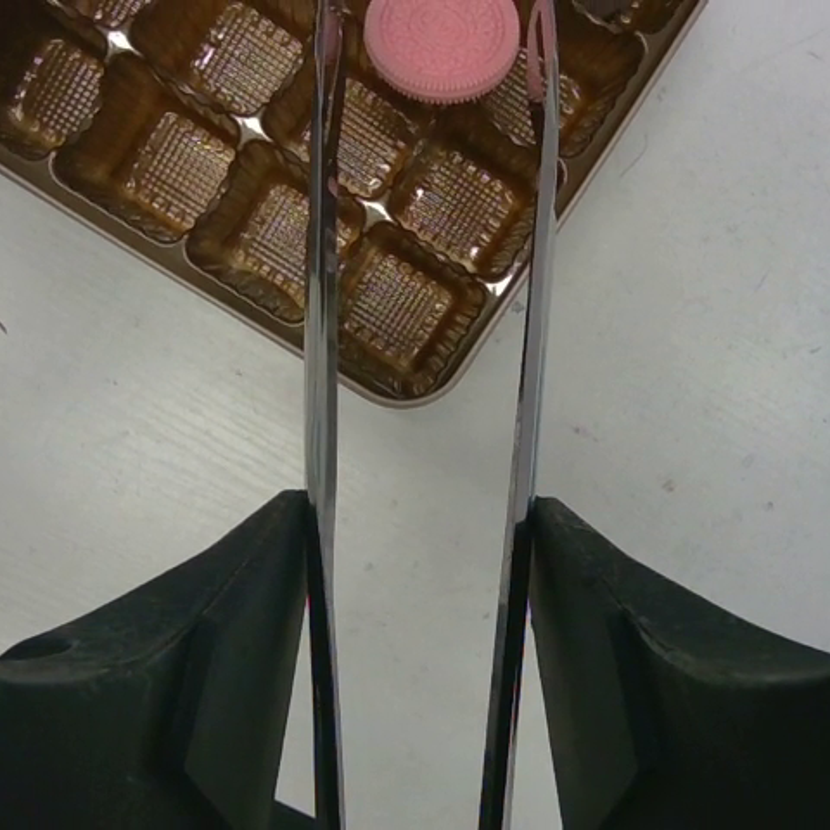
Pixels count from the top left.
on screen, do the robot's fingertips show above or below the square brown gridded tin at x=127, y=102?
Below.
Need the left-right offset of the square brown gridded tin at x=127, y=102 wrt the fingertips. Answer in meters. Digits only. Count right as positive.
-0.095
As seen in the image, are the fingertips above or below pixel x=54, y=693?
Above.
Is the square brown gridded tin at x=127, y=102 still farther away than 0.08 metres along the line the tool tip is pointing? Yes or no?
Yes.
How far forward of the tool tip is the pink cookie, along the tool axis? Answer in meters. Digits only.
0.129
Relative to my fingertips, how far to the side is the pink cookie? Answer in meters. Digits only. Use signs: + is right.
0.006
